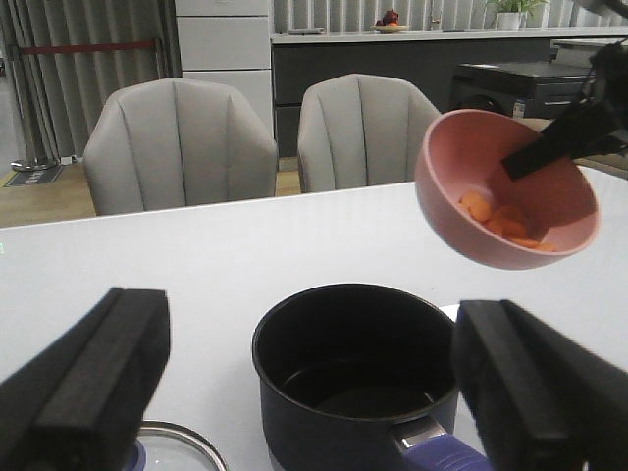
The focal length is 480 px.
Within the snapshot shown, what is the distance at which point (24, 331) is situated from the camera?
541 millimetres

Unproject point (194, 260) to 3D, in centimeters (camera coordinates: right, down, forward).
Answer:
(-17.3, 6.7, 69.3)

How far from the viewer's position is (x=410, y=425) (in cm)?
30.7

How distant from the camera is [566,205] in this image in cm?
34.9

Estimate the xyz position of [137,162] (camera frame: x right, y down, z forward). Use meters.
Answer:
(-0.463, -0.134, 1.264)

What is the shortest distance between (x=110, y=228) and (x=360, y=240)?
410 millimetres

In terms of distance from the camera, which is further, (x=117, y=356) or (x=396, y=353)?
(x=396, y=353)

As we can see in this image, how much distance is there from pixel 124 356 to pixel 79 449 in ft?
0.052

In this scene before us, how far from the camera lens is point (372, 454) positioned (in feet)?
1.031

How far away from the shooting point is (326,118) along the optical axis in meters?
1.369

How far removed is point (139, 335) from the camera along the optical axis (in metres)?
0.087

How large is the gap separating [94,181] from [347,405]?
959 mm

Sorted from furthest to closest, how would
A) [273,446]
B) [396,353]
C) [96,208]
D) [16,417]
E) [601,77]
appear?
1. [96,208]
2. [396,353]
3. [273,446]
4. [601,77]
5. [16,417]

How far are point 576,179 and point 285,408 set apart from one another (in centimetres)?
26.1

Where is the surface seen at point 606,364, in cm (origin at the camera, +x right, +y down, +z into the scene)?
(4.7, 2.4, 7.8)

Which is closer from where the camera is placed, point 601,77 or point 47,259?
point 601,77

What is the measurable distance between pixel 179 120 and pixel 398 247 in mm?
833

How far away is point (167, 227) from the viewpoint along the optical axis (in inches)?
31.32

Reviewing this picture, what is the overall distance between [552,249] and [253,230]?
530 millimetres

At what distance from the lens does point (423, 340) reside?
424 millimetres

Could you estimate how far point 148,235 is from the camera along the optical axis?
76.8 centimetres

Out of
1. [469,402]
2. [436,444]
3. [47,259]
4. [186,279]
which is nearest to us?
[469,402]

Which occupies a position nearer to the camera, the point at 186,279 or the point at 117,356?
the point at 117,356
